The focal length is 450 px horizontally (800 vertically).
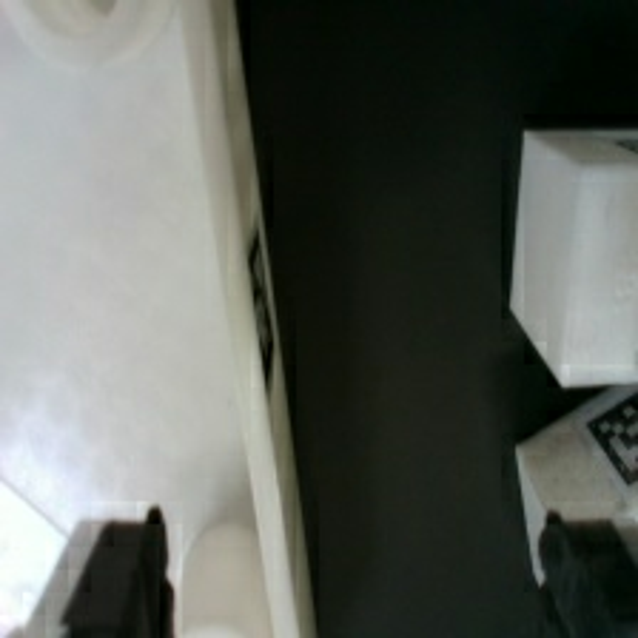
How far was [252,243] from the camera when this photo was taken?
0.362ft

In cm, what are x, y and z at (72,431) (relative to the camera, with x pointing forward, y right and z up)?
(13.8, -7.7, -2.0)

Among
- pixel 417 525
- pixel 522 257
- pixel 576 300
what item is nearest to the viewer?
pixel 576 300

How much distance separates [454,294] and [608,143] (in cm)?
4.5

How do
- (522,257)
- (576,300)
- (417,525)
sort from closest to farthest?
(576,300) → (522,257) → (417,525)

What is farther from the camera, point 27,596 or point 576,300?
point 27,596

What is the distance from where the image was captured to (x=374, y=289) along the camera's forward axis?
134 millimetres

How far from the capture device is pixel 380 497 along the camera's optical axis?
149 mm

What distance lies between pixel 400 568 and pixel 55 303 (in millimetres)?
118

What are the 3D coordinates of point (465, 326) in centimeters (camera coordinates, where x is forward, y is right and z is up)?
(13.8, 4.4, -0.2)

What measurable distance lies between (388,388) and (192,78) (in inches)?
3.09

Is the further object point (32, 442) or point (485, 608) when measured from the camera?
point (485, 608)

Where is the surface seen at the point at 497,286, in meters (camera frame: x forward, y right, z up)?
(0.136, 0.052, 0.005)

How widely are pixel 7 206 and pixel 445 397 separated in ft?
0.429

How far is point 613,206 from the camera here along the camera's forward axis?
0.335ft

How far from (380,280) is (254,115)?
4.5 centimetres

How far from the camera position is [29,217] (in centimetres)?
12.5

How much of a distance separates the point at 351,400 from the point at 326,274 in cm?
2.5

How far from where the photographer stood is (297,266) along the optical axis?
132 mm

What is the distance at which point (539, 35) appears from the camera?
0.401 feet

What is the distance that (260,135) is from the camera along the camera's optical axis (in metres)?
0.124

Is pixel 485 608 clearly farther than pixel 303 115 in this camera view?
Yes

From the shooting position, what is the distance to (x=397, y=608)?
0.518ft
